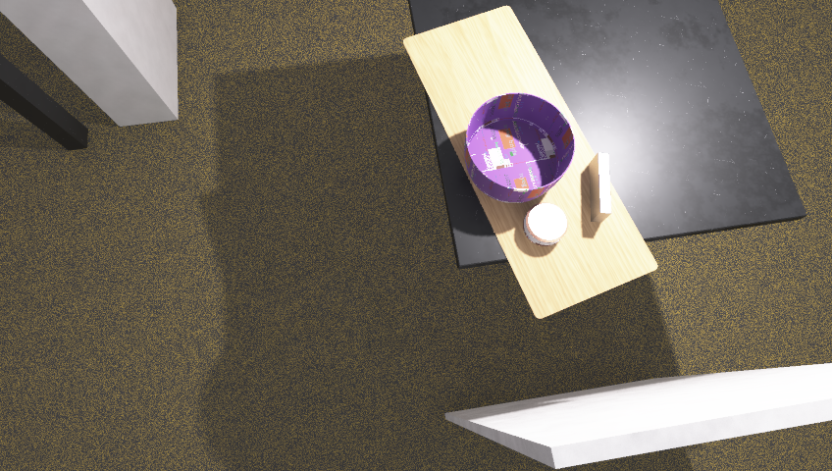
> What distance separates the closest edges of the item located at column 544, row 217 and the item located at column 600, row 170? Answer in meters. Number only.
0.06
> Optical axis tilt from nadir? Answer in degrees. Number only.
18
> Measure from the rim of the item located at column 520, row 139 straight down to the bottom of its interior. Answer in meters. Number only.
0.09
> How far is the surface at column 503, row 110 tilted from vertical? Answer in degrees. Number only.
7
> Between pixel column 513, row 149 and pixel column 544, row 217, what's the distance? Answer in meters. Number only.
0.17
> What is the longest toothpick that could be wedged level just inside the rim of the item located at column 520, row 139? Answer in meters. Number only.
0.21
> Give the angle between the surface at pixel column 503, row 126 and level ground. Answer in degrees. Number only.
1
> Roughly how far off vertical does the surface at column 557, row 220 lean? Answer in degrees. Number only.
90
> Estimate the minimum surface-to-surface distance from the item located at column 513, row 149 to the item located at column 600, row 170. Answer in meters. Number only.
0.06
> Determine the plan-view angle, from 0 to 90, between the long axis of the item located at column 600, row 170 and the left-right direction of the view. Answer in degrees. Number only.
86
